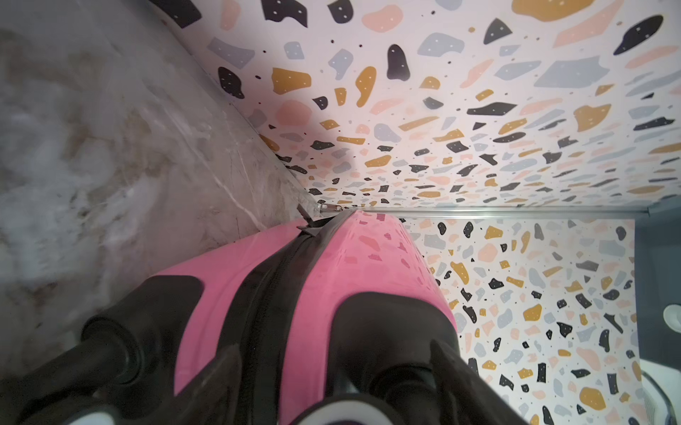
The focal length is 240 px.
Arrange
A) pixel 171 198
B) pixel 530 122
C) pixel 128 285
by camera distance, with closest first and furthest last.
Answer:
pixel 128 285, pixel 171 198, pixel 530 122

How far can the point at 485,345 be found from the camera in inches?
28.53

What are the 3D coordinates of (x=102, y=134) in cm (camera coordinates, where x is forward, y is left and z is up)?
(15.5, 15.3, 5.3)

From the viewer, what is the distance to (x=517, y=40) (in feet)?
0.750

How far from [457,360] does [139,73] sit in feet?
0.852

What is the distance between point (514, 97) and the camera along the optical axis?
0.299 m

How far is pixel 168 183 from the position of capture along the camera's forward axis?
204 millimetres

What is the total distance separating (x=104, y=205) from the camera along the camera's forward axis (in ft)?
0.515

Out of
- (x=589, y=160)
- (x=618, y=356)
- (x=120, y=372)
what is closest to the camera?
(x=120, y=372)

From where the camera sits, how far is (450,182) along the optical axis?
56.8 cm

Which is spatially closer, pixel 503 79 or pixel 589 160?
pixel 503 79

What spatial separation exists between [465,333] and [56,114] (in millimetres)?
904

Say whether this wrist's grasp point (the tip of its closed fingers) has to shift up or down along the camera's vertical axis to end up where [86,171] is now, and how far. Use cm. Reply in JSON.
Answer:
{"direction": "up", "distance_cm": 7.9}

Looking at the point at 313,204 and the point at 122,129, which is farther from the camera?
the point at 313,204

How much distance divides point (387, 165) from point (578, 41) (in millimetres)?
300

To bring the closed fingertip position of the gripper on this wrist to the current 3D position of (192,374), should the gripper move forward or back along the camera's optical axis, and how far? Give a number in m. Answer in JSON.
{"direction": "forward", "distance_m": 0.024}

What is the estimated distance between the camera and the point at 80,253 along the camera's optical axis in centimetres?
14.4

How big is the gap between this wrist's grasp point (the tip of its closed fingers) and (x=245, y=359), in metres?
0.060

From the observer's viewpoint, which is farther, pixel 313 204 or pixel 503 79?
pixel 313 204

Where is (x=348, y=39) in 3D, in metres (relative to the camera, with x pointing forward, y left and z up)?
(0.235, -0.011, 0.168)

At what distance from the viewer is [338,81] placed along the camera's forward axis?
287mm

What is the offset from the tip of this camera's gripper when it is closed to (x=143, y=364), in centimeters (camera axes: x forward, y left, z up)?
(3.0, 10.2, -2.0)

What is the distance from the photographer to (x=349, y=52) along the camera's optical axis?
24.8cm

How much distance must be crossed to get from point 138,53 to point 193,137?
0.069 m

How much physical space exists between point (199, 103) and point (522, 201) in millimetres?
798

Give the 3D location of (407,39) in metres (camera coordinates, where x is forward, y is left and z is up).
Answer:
(0.232, -0.068, 0.166)

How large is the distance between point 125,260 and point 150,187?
0.055 metres
